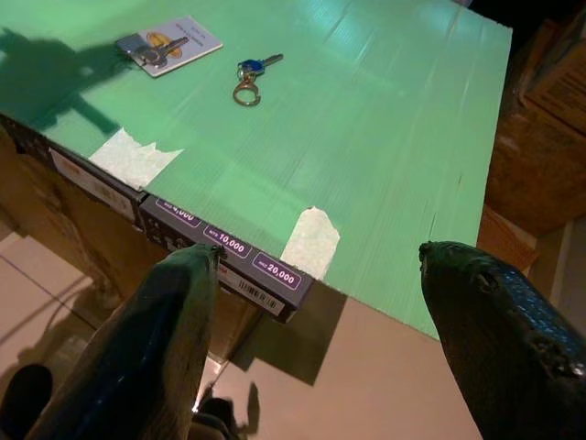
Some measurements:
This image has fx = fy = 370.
Question: Would the surface at [156, 65] be more than 0.75m from the camera in this shot? (yes/no)
Answer: No

Question: Give the 3D distance separating the surface at [493, 26] and the surface at [470, 370].
Answer: 0.54m

Question: I need the actual distance from the surface at [104, 43] to the surface at [342, 32], not the on-screen one.
Answer: 0.24m

Question: Does the surface at [342, 32] appear closer to the camera than the surface at [423, 184] in this picture? (yes/no)
Answer: No

